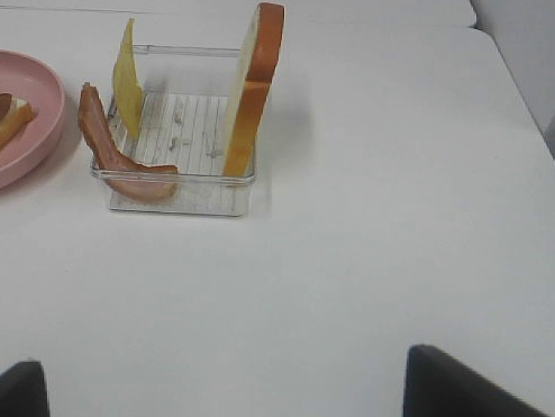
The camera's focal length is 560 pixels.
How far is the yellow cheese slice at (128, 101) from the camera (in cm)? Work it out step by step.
Actual size ≈ 8.6 cm
Edge pixels: (121, 41), (133, 137)
Size in pixels = √((133 - 121)² + (137 - 41)²) = 97 px
Depth = focal length · actual size / size in pixels = 560 · 8.6 / 97 = 49.6 cm
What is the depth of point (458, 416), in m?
0.096
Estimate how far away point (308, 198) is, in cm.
49.6
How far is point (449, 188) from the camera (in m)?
0.505
